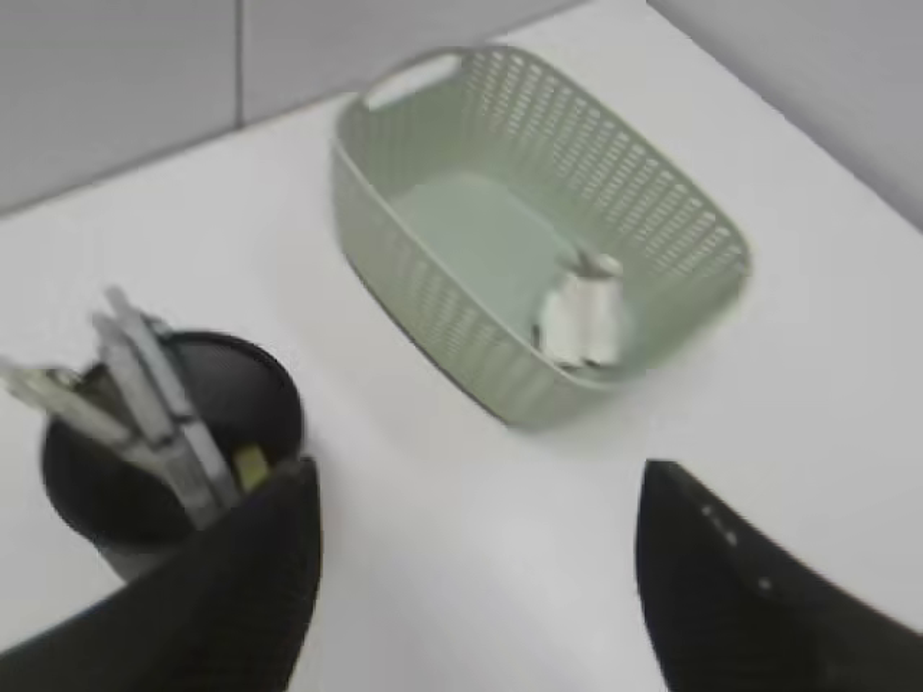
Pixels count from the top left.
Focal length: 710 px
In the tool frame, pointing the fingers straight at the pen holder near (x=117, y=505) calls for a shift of 12.8 cm to the left and 7.9 cm down.
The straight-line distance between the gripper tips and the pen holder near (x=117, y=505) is 19.1 cm.
